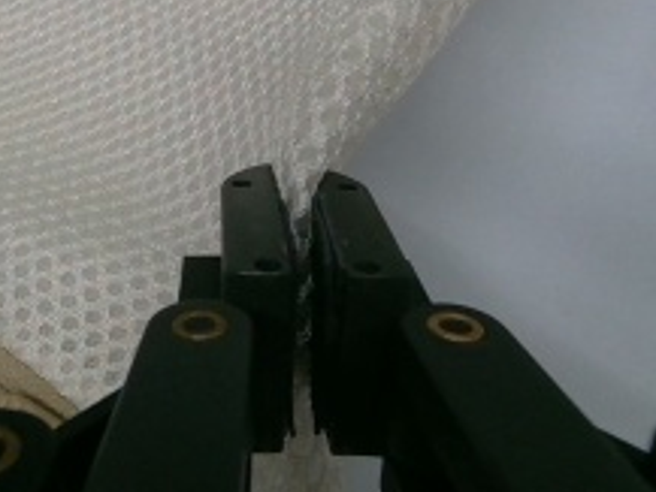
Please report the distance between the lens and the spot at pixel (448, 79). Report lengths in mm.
146 mm
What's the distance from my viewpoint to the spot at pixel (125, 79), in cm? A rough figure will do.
15 cm
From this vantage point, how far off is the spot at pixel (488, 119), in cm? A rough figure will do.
14 cm
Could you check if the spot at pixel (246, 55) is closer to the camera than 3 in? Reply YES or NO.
NO
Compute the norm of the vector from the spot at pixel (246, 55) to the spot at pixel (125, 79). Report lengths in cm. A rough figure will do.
3 cm
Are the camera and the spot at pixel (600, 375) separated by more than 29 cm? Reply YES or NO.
NO
